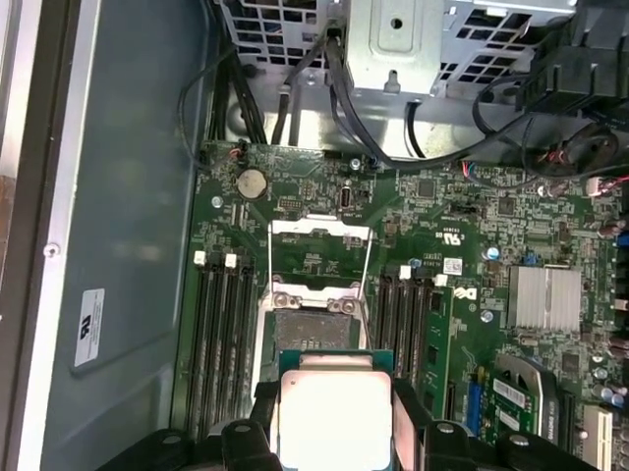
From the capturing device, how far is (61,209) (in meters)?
0.123

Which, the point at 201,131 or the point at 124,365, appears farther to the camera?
the point at 201,131

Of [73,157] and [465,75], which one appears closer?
[73,157]

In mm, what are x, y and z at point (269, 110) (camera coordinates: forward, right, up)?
(297, -32, 99)

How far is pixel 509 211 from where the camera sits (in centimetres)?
27.5

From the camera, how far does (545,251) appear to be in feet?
0.900

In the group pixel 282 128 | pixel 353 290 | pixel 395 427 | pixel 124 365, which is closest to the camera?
pixel 395 427

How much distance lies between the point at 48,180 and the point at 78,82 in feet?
0.108

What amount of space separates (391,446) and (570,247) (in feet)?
0.697

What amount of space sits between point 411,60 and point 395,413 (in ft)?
0.545

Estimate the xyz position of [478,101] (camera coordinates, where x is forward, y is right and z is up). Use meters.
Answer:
(0.268, 0.115, 0.096)

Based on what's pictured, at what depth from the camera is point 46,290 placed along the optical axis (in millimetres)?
120

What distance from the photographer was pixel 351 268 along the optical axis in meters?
0.272

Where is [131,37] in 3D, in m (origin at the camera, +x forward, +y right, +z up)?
(0.172, -0.081, 0.090)

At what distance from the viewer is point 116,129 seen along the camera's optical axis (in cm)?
16.6

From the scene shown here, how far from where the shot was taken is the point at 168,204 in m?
0.234

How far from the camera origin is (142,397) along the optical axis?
22.1 centimetres

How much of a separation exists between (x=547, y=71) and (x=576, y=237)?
12.9cm

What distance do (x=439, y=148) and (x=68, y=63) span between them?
24.2cm

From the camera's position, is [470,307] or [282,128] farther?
[282,128]

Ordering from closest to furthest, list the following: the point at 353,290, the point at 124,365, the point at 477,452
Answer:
the point at 477,452, the point at 124,365, the point at 353,290

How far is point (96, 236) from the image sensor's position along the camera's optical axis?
15.9cm

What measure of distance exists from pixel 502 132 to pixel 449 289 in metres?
0.113
